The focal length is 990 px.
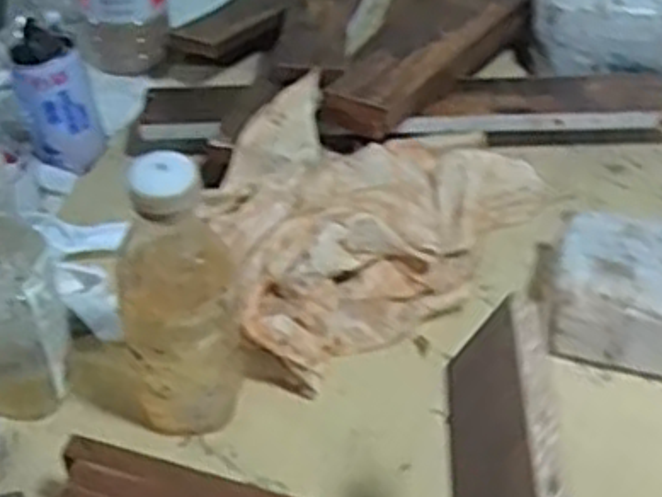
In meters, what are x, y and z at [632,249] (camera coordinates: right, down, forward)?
(0.210, 0.000, 0.717)

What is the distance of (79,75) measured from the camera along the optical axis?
2.786ft

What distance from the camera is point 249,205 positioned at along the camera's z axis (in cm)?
73.1

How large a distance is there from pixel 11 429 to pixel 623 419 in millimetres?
413

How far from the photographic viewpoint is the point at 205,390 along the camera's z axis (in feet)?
2.125

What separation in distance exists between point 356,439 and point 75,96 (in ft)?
1.296

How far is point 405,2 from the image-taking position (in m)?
1.051

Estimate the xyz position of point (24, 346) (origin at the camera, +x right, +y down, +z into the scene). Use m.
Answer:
(-0.213, 0.068, 0.685)

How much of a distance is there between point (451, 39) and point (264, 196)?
0.255m

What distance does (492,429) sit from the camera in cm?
44.2

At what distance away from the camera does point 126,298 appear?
1.953 ft

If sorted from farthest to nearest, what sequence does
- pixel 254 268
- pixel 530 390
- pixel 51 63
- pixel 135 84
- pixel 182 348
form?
pixel 135 84 > pixel 51 63 > pixel 254 268 > pixel 182 348 > pixel 530 390

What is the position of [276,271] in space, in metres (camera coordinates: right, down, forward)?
(-0.039, 0.016, 0.708)

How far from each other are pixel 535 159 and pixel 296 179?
0.747 ft

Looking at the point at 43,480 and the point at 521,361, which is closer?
the point at 521,361

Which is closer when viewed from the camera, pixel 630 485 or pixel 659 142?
pixel 630 485

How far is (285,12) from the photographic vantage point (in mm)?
937

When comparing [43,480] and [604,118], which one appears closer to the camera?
[43,480]

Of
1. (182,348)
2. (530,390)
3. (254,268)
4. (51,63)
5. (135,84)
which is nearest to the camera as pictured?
(530,390)

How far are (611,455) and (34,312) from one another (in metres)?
0.377

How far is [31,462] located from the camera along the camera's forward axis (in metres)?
0.668

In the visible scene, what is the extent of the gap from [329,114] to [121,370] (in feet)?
0.890

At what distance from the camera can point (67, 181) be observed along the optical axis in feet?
2.943
